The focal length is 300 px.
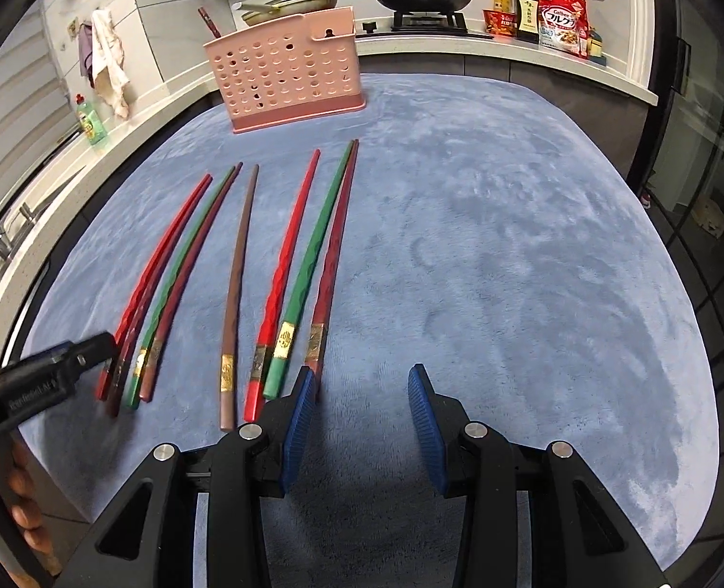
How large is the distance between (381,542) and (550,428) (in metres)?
0.09

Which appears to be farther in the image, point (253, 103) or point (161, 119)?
point (161, 119)

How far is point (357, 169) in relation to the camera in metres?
0.23

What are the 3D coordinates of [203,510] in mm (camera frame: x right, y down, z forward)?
(-75, 101, 97)

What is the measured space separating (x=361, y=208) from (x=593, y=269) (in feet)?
0.54

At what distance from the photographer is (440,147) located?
9.53 inches

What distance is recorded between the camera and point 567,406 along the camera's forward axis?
0.11m

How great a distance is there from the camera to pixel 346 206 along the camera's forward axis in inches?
7.99

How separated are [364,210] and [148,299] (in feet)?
0.56

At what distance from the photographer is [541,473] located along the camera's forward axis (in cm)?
6.1

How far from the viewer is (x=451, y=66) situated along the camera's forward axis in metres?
0.54

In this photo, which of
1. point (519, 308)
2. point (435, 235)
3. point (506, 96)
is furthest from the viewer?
point (506, 96)

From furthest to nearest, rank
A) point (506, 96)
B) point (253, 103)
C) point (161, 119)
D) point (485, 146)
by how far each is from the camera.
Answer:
point (161, 119) → point (506, 96) → point (253, 103) → point (485, 146)

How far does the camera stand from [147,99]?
1.886ft

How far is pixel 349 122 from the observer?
0.984ft

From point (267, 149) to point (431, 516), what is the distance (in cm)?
33.8

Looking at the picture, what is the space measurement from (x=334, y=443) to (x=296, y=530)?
0.04m

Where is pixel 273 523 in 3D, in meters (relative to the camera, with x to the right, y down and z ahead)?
(-0.038, 0.098, 0.095)

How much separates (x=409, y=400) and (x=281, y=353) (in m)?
0.06

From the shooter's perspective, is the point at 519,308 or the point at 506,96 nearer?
the point at 519,308

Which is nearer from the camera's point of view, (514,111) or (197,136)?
(514,111)

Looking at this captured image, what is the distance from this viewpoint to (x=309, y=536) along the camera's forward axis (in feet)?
0.30

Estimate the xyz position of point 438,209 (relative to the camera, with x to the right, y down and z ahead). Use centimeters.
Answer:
(5.2, -5.7, 19.1)
